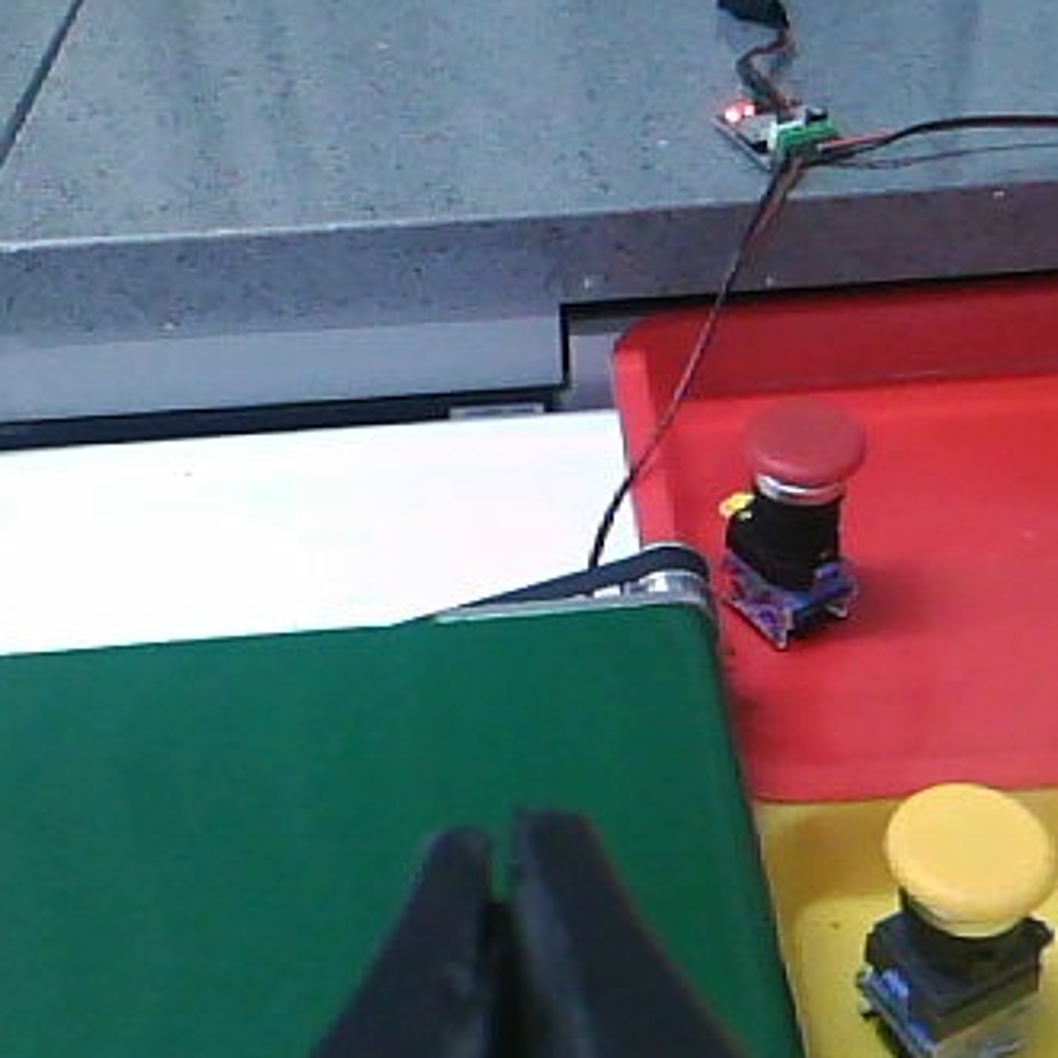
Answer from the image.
### Is the yellow button narrower than a width of 5.4 cm?
A) Yes
B) No
A) Yes

### In which horizontal direction must the yellow button be translated to be centred in the frame?
A) right
B) left
B) left

